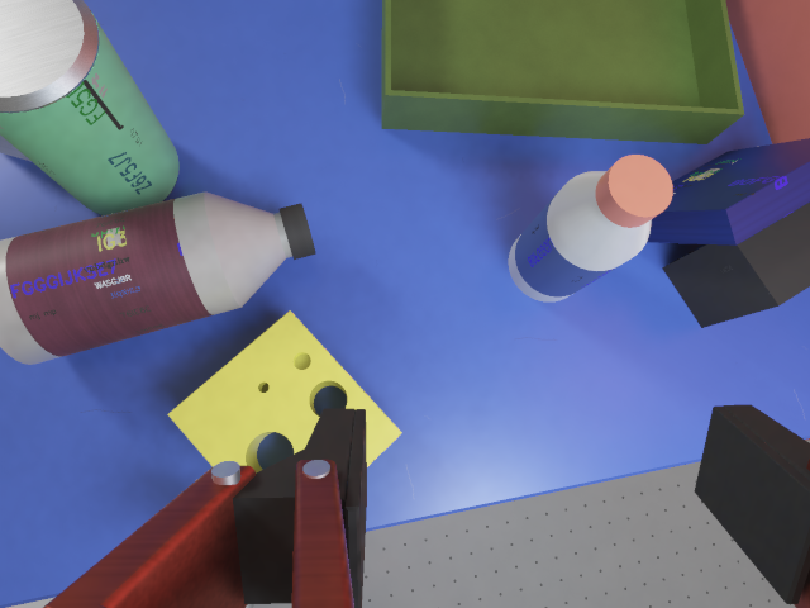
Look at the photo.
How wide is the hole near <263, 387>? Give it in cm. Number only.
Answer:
0.6
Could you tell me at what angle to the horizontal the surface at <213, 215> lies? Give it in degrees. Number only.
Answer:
35
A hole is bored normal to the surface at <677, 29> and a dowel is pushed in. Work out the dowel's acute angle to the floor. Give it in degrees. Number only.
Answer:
90
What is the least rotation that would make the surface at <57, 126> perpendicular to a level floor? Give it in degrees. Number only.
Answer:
0
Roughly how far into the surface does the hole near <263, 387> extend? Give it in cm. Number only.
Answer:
1.1
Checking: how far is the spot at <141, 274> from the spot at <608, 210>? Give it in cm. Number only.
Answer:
22.4
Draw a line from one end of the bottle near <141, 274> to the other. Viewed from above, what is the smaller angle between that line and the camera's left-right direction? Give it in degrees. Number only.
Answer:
18
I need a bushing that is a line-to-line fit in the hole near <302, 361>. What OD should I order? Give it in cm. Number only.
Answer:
0.9
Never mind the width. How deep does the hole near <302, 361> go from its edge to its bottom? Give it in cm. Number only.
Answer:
0.7
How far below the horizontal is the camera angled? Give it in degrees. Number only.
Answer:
76
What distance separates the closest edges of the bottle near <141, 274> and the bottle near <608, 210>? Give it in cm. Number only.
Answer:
12.2
